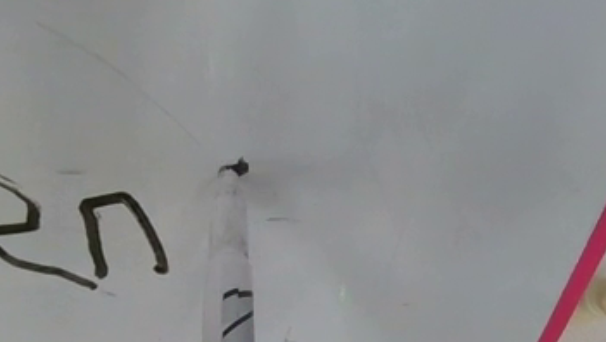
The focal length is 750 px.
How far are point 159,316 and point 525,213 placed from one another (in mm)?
105

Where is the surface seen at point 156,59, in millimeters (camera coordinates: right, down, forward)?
(-30, -23, 156)

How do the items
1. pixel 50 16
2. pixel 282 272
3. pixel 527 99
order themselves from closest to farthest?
pixel 50 16, pixel 527 99, pixel 282 272

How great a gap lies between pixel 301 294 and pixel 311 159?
0.163ft

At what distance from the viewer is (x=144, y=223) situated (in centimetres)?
18.8

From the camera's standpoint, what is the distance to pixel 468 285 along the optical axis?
214 mm

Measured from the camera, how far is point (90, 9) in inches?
5.81

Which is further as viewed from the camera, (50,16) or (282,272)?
(282,272)

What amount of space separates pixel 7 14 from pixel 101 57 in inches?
0.77

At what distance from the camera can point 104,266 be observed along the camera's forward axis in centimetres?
19.7

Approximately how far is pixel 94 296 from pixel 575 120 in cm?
13.2

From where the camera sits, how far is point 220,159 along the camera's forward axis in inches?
6.90

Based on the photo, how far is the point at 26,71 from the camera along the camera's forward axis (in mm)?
155

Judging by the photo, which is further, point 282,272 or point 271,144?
point 282,272

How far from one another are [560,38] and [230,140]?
73 mm

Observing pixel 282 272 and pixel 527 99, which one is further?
pixel 282 272

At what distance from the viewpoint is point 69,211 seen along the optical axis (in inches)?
7.18

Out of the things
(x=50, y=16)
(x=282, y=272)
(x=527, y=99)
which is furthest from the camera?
(x=282, y=272)

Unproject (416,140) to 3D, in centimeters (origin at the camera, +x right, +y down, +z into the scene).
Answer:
(2.6, -0.7, 17.7)

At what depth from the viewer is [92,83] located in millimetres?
159

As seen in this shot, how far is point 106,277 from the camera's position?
0.200 metres

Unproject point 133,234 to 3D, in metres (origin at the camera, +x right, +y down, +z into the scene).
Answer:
(-0.044, 0.016, 0.189)

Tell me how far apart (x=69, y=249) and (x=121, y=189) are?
0.027 metres
